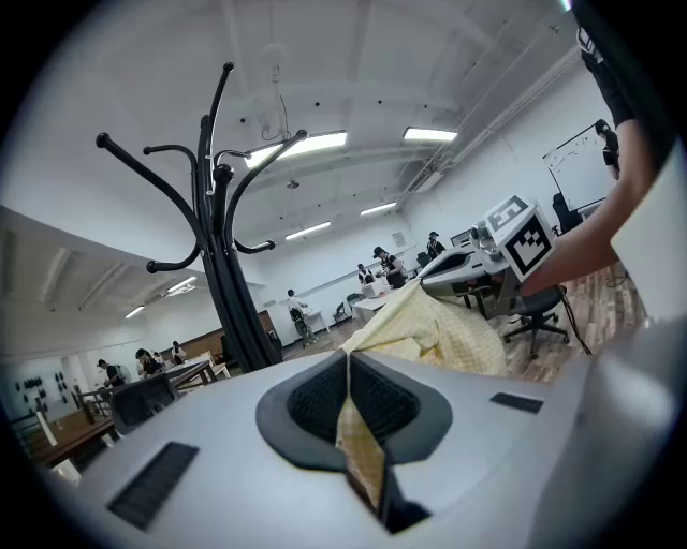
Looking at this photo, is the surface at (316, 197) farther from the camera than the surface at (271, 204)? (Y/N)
Y
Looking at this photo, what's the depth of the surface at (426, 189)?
4.2 metres
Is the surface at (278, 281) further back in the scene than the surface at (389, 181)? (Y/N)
Y
